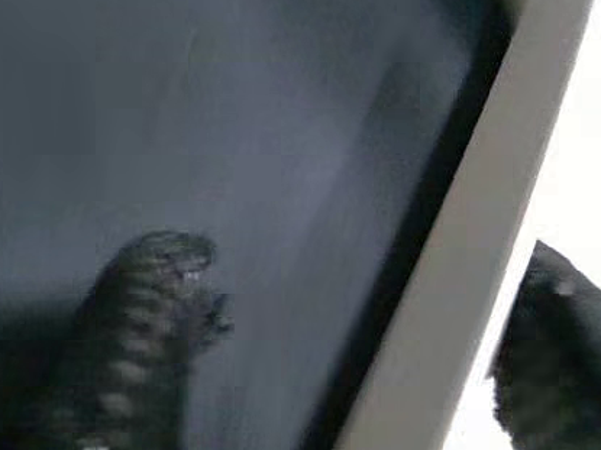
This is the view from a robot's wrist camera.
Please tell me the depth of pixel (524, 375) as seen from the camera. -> 0.076 meters
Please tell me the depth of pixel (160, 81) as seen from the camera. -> 0.125 meters
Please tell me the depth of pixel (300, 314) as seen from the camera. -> 0.124 meters
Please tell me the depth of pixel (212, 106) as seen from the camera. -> 0.128 meters
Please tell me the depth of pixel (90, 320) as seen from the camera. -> 0.071 meters
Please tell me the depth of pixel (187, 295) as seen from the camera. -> 0.081 meters
